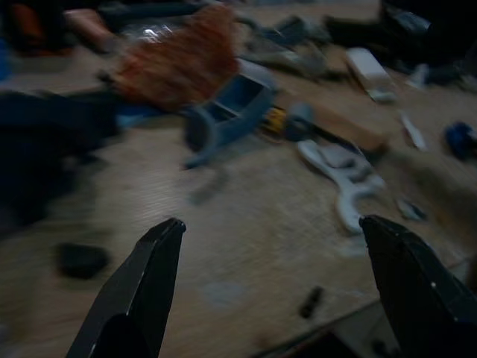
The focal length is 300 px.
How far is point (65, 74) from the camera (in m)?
0.38
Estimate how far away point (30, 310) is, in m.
0.17
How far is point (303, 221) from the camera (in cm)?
22.6
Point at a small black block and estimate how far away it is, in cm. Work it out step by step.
Pixel: (78, 261)
Edges: (56, 258), (105, 264)
Apparent size = √((105 − 56)² + (264 − 258)²) = 49 px
Physical size ≈ 3.0 cm
Depth = focal length × physical size / apparent size = 300 × 3.0 / 49 = 18.4 cm
